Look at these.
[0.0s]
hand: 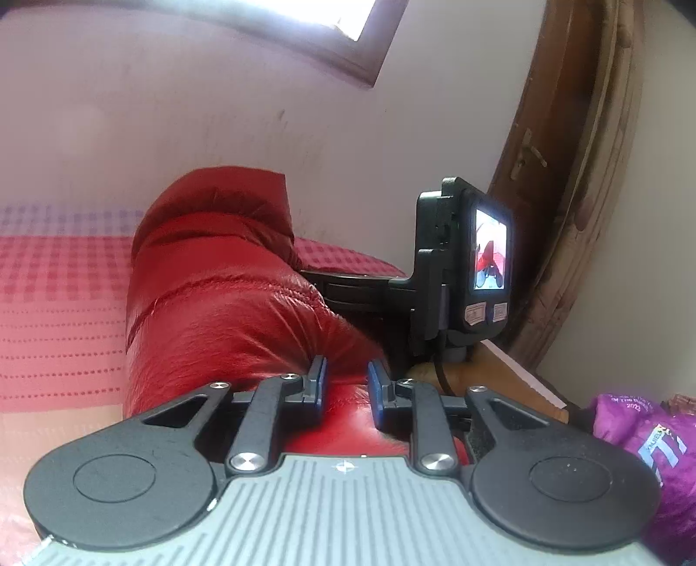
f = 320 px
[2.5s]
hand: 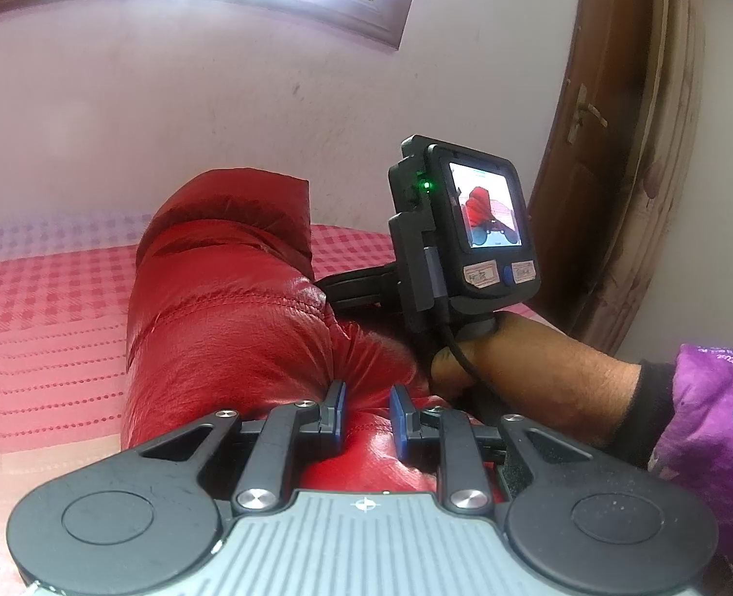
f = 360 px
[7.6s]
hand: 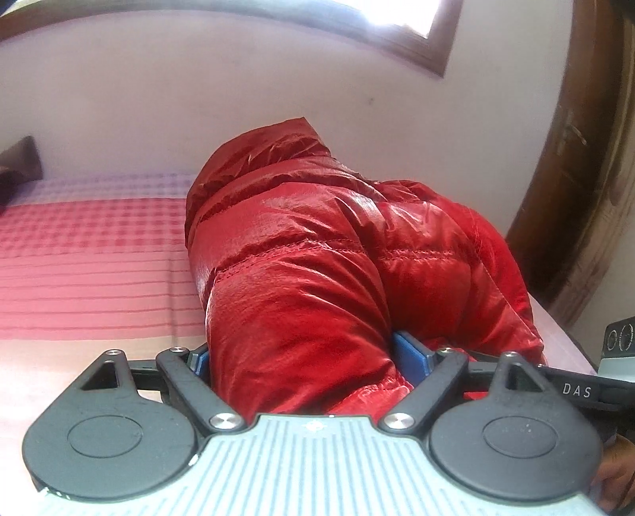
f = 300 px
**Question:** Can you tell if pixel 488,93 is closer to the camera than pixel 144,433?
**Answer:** No

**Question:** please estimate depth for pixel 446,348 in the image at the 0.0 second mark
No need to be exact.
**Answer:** 21 cm

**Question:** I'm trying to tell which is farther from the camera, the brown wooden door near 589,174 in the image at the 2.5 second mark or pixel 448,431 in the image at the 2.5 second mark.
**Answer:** The brown wooden door near 589,174 in the image at the 2.5 second mark

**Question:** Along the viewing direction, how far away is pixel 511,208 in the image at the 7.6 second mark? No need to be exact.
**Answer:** 72 cm

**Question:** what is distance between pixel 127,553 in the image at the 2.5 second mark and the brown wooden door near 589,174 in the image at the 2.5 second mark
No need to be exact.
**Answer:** 108 cm

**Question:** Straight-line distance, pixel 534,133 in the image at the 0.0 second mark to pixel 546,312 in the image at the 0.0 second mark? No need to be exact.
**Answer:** 63 cm

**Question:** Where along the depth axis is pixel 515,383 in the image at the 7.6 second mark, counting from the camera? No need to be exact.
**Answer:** 8 cm

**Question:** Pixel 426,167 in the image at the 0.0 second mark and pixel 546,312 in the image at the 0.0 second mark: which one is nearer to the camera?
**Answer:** Pixel 426,167 in the image at the 0.0 second mark

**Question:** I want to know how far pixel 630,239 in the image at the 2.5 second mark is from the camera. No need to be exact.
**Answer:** 88 cm

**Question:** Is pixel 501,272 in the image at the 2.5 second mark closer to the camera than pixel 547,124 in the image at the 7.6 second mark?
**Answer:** Yes

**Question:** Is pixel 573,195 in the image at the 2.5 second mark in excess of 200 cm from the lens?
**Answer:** No

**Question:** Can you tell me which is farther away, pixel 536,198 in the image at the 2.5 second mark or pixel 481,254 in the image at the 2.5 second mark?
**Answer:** Pixel 536,198 in the image at the 2.5 second mark

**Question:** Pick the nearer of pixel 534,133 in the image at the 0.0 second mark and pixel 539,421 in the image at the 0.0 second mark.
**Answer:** Pixel 539,421 in the image at the 0.0 second mark

